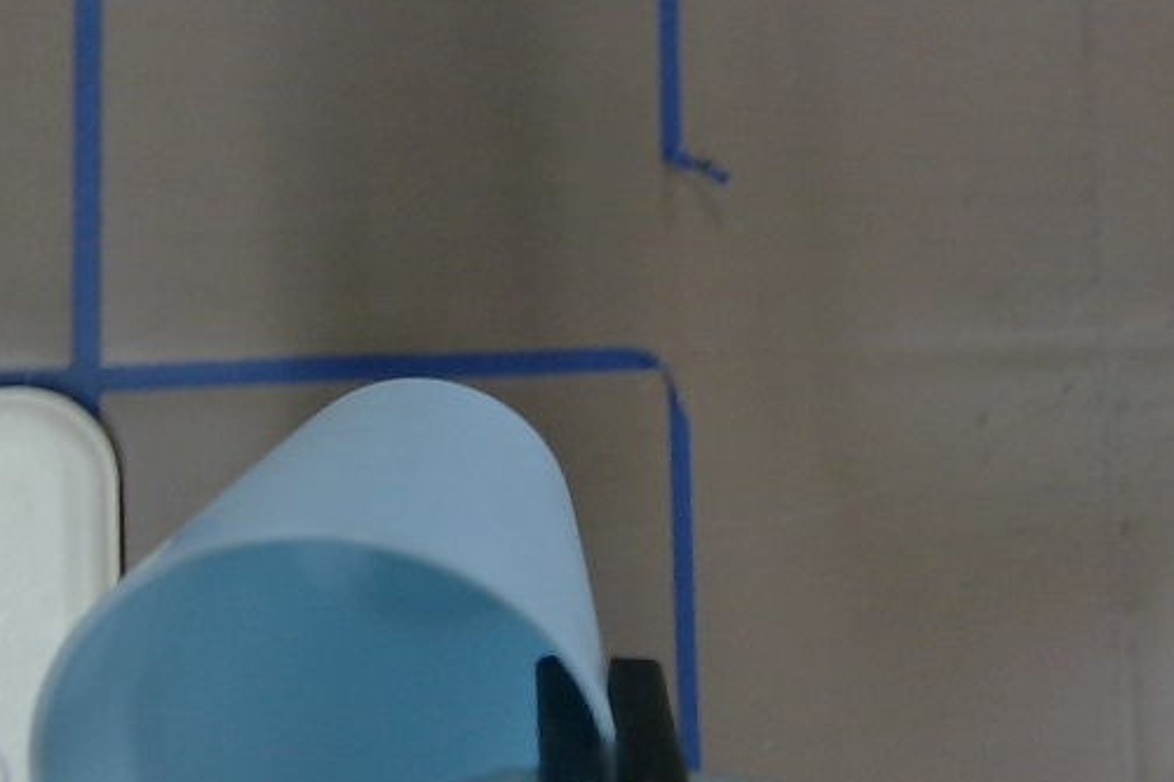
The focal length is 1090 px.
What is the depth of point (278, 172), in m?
0.420
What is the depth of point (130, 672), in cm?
16.5
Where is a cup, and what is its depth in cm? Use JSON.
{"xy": [322, 656], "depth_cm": 19.2}
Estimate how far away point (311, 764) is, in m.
0.178
